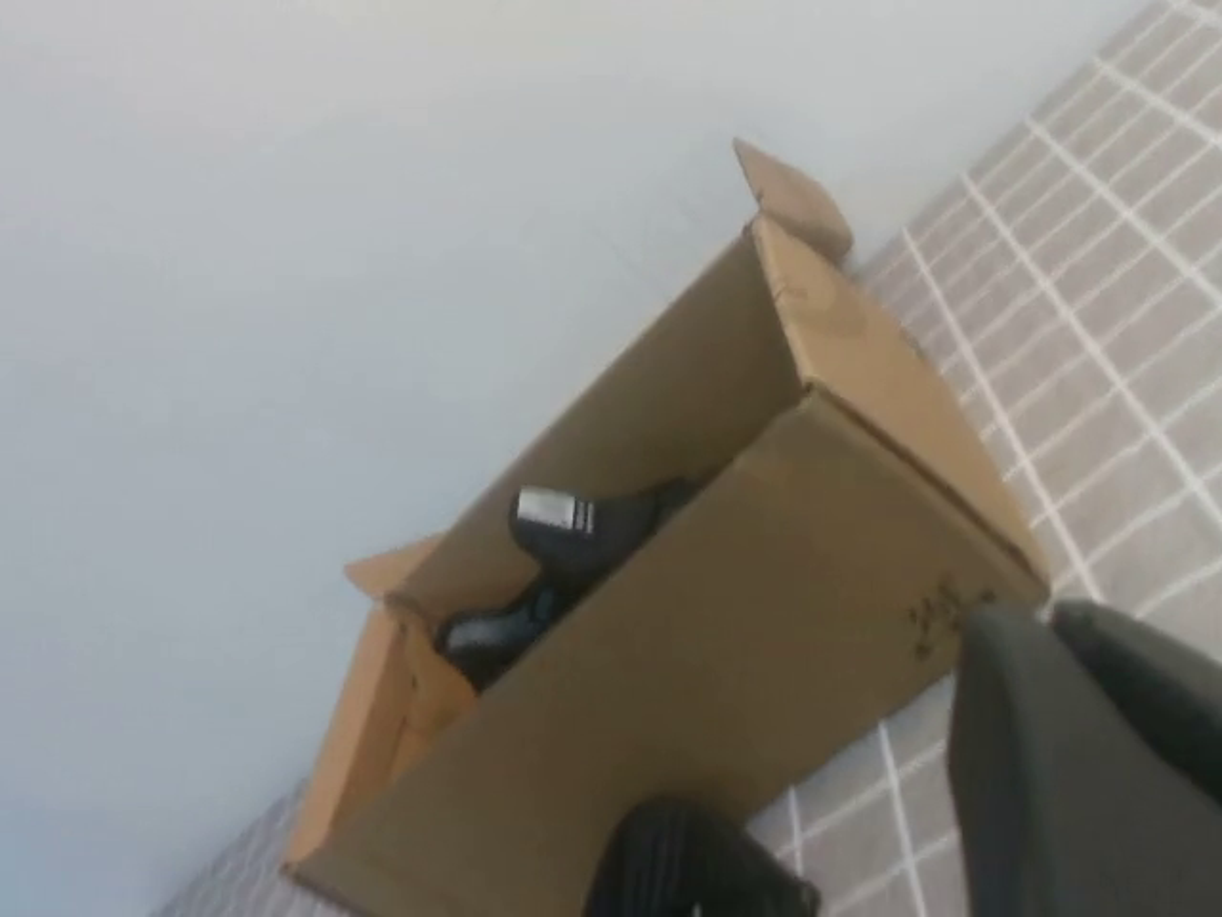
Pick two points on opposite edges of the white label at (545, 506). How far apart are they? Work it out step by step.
Actual span ≈ 3.0 cm
Edges: (517, 502), (575, 512)
Apparent span = √((575 − 517)² + (512 − 502)²) = 59 px
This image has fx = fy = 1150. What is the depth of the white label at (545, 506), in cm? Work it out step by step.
Distance from the camera = focal length × actual span ÷ apparent span = 1150 × 3.0 ÷ 59 = 58.5 cm
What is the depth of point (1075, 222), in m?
0.57
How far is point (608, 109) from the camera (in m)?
0.70
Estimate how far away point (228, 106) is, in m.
0.69
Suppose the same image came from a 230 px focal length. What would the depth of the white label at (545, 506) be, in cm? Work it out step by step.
Distance from the camera = focal length × actual span ÷ apparent span = 230 × 3.0 ÷ 59 = 11.7 cm
